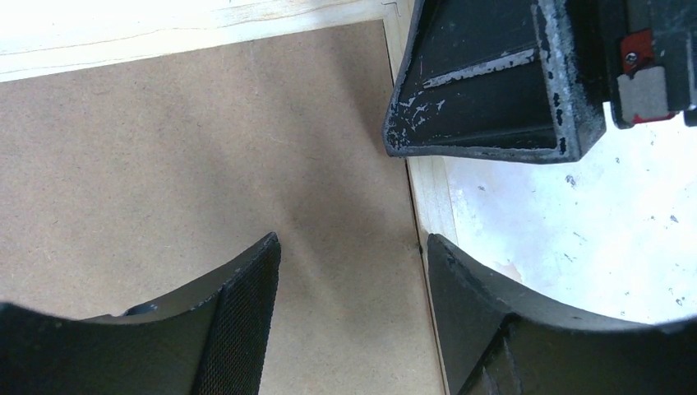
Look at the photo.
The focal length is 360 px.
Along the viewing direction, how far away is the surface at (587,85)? 7.7 cm
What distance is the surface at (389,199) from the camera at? 15.8 cm
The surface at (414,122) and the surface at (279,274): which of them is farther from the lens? the surface at (279,274)
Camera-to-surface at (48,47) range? 14.4 cm
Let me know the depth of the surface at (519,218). 16.9 cm
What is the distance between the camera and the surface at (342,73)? 15.2 cm
